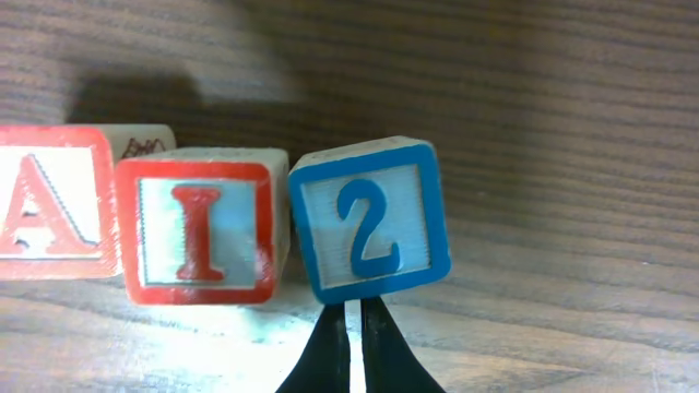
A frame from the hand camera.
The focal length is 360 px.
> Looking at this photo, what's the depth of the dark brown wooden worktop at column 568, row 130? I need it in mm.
About 101 millimeters.
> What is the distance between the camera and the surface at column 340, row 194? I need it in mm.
About 71 millimeters.
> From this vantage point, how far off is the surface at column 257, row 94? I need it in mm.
About 95 millimeters.
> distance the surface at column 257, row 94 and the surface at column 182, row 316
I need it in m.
About 0.069 meters.
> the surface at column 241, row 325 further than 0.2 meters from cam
No.
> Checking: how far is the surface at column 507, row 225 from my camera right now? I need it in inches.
About 4.2 inches.
